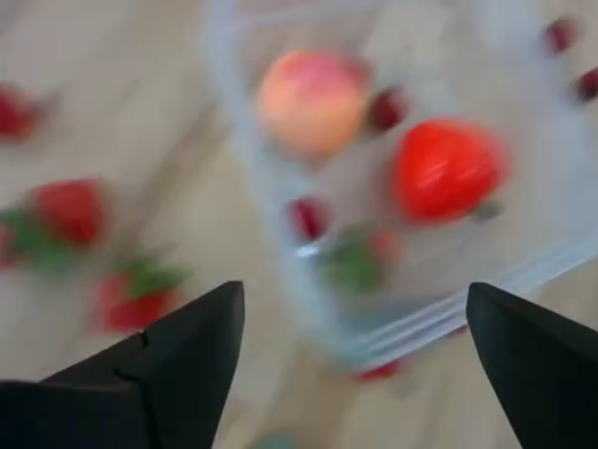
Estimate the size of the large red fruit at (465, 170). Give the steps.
Physical size ≈ 5.7 cm
Edge pixels: (395, 170), (505, 170)
Size in pixels = 505 − 395 = 110 px
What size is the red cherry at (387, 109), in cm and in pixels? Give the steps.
Physical size ≈ 2.4 cm
Edge pixels: (370, 118), (406, 100)
Size in pixels = √((406 − 370)² + (118 − 100)²) = 40 px
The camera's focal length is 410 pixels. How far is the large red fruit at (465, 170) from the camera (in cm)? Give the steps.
Distance from the camera = focal length × physical size / size in pixels = 410 × 5.7 / 110 = 21.2 cm
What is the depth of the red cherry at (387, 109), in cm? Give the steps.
Distance from the camera = focal length × physical size / size in pixels = 410 × 2.4 / 40 = 24.6 cm
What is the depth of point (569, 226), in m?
0.29
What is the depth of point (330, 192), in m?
0.24
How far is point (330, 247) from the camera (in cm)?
23.4
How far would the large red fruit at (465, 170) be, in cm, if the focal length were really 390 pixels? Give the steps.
Distance from the camera = focal length × physical size / size in pixels = 390 × 5.7 / 110 = 20.2 cm
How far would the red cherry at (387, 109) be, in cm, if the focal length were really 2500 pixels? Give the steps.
Distance from the camera = focal length × physical size / size in pixels = 2500 × 2.4 / 40 = 150.0 cm
